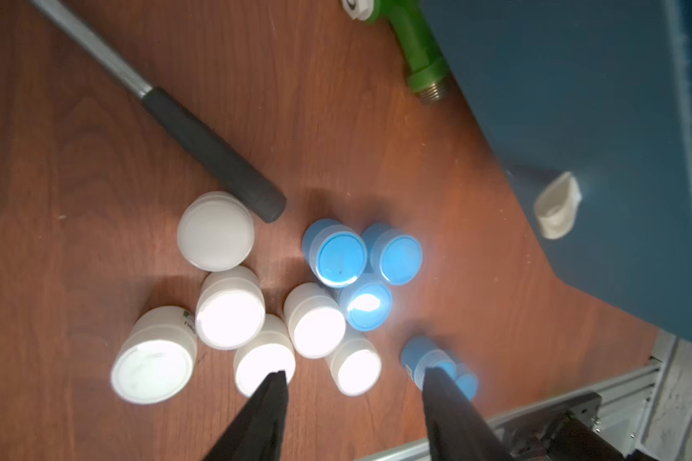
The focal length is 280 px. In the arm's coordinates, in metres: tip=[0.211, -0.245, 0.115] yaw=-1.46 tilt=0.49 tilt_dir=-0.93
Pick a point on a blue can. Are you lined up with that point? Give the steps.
Blue can: pixel (332, 245)
Going straight down, the gripper lands at: (294, 268)
Error right in the image ≈ 0.017 m
Error up in the image ≈ 0.022 m
Image right, in the arm's axes = (cos(yaw), sin(yaw)) = (cos(-1.46), sin(-1.46)) = (0.111, -0.994)
Image up, in the arm's axes = (-sin(yaw), cos(yaw)) = (0.994, 0.111)
Move = error right * image right + error up * image up = 0.017 * (0.111, -0.994) + 0.022 * (0.994, 0.111) = (0.024, -0.014) m
Goal = tip + move = (0.211, -0.245) + (0.024, -0.014) = (0.235, -0.259) m
Length of the move = sqrt(0.024^2 + (-0.014)^2) = 0.028 m
Lined up (within 0.02 m)? 0.028 >= 0.02, so no
